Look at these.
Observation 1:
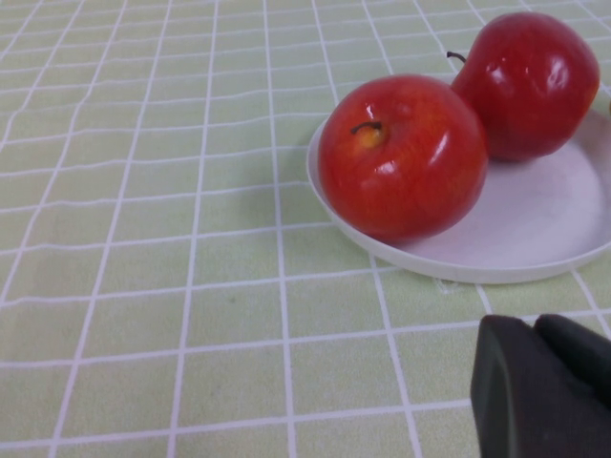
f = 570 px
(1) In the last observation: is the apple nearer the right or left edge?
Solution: right
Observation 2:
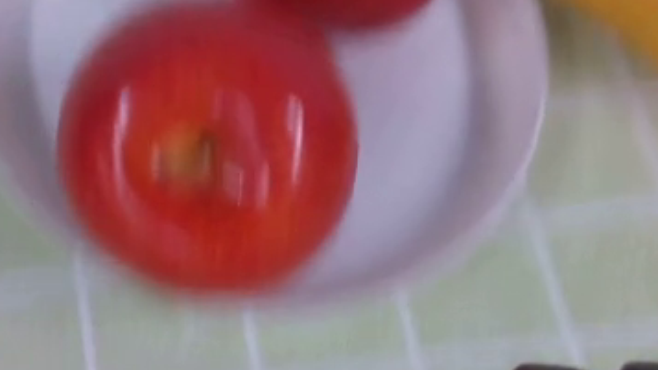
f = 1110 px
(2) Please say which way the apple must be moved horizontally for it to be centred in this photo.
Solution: right
